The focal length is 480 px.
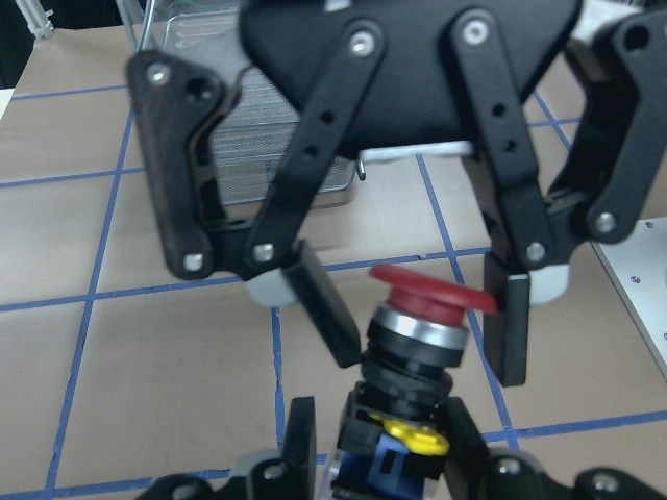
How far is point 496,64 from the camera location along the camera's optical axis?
113mm

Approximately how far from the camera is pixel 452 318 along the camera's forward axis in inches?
5.48

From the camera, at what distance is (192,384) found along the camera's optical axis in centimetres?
55.0

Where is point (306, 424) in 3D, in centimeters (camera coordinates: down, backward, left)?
(5.0, -13.7, 0.9)

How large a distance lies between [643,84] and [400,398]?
0.334 ft

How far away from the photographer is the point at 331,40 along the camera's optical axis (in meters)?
0.116

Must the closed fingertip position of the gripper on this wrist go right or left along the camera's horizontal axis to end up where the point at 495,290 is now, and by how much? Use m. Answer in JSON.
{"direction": "right", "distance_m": 0.035}

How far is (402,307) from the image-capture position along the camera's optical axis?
14.0 centimetres

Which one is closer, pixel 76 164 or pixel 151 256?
pixel 151 256

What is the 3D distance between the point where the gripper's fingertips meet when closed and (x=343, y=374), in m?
0.401

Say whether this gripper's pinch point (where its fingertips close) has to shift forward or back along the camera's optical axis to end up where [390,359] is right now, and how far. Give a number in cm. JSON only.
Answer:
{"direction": "back", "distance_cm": 1.9}

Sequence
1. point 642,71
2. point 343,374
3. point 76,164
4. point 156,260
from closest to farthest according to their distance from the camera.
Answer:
point 642,71
point 343,374
point 156,260
point 76,164

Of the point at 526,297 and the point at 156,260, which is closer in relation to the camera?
the point at 526,297

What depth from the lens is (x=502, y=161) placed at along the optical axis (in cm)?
12.0

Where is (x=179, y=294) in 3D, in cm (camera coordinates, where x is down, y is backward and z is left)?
(5.9, -62.4, 20.5)

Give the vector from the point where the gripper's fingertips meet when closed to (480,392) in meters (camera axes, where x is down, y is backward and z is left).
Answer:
(0.101, -0.375, -0.147)

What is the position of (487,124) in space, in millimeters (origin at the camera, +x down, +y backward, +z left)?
(-30, -117, -36)

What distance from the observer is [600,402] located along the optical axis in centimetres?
52.5

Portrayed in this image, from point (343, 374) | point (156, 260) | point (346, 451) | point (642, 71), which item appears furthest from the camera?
point (156, 260)

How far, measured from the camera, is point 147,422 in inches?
20.70

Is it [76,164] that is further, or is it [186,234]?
[76,164]

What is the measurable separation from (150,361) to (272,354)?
144 mm

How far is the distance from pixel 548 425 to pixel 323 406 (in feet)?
0.791

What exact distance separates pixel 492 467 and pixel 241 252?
83mm

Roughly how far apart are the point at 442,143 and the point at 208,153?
0.063 m

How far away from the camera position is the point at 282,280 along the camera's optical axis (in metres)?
0.136

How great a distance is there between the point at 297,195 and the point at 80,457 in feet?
1.691
